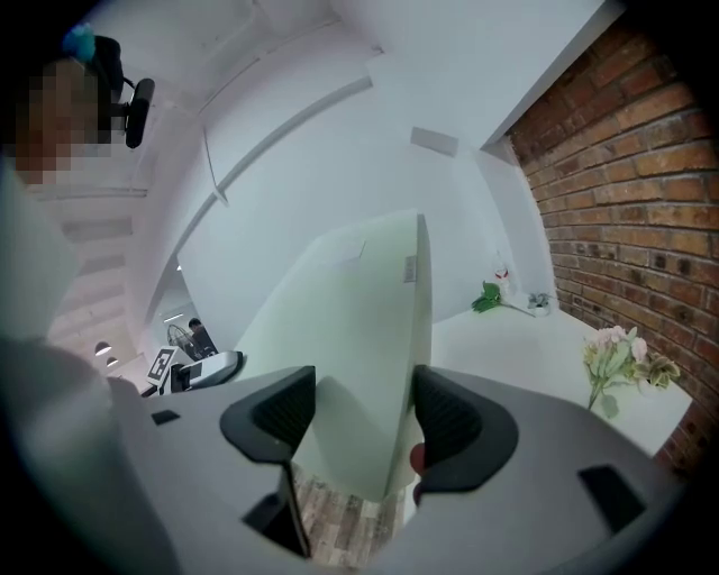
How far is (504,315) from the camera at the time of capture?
0.551 metres

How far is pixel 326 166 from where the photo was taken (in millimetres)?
813

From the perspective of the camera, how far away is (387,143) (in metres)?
0.729

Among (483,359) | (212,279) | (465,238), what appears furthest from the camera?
(212,279)

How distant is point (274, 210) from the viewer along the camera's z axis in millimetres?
922

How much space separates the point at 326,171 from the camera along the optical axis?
819 mm

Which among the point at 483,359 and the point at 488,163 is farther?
the point at 488,163

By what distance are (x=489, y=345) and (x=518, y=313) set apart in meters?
0.202

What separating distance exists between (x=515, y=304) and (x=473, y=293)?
0.270 metres

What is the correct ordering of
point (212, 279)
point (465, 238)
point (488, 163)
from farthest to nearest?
point (212, 279) → point (465, 238) → point (488, 163)

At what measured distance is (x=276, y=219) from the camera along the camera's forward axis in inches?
36.70

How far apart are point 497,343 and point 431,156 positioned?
88.3 centimetres

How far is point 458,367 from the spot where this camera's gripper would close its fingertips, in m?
0.514

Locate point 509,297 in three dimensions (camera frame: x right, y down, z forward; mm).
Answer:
(656, 52, 611)

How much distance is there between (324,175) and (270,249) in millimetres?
550

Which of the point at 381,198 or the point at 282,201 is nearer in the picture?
the point at 381,198

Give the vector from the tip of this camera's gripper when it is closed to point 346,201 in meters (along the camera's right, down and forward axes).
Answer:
(-0.069, -0.493, 0.731)

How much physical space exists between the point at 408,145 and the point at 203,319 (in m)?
2.147

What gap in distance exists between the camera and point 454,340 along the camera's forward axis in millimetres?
590

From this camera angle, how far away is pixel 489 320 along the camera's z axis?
1.907 ft

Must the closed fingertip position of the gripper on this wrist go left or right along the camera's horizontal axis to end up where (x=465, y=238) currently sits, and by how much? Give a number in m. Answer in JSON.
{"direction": "right", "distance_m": 0.530}

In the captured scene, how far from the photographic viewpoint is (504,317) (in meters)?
0.540

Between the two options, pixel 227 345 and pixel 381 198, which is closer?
pixel 381 198

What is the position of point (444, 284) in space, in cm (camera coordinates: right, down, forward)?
(43.0, -0.3, 82.7)

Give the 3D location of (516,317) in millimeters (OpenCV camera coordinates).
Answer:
(581, 120, 501)

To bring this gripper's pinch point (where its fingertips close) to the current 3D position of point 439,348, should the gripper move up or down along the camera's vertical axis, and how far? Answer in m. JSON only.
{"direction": "down", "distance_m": 0.189}

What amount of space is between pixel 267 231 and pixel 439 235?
993 millimetres
